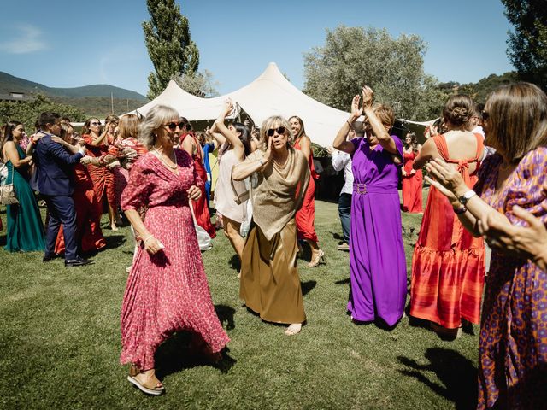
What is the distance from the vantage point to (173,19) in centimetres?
3969

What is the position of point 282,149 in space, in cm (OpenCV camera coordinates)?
(9, -56, 364)

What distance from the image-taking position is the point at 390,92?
39.5 metres

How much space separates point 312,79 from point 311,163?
129 ft

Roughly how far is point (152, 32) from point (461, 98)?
4306cm

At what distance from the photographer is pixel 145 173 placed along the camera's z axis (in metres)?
2.70

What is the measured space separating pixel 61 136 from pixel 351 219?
487 cm

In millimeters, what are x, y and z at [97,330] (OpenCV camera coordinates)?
(-1858, 1325, 3840)

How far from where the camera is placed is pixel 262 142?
3686 mm

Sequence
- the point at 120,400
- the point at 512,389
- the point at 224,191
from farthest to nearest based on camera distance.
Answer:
the point at 224,191, the point at 120,400, the point at 512,389

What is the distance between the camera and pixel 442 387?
2930mm

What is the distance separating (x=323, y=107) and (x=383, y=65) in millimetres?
27706

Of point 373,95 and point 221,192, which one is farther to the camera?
point 221,192

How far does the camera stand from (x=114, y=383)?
9.71ft

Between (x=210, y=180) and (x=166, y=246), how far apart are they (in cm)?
737

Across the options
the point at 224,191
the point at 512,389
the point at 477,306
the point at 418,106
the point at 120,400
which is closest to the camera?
the point at 512,389

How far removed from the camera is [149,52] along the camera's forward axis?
1567 inches

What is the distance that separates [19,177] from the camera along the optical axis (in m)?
6.64

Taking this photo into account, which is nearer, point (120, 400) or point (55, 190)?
point (120, 400)

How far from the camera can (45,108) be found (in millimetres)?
51500

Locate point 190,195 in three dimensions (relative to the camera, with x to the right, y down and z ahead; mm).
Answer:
(-681, -80, 2967)

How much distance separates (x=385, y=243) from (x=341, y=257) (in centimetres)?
264

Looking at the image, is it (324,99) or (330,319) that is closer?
(330,319)
